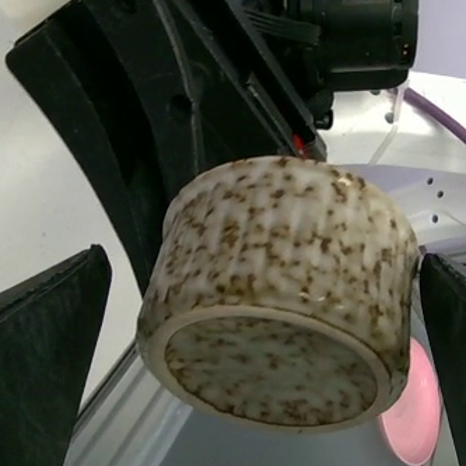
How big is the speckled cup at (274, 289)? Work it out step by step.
Actual span ≈ 6.3 cm
Edge pixels: (157, 263), (409, 321)
Span in pixels = sqrt((409 - 157)^2 + (321 - 263)^2) = 259 px
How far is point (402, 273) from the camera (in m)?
0.132
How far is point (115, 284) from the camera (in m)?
0.551
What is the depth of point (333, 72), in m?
0.280
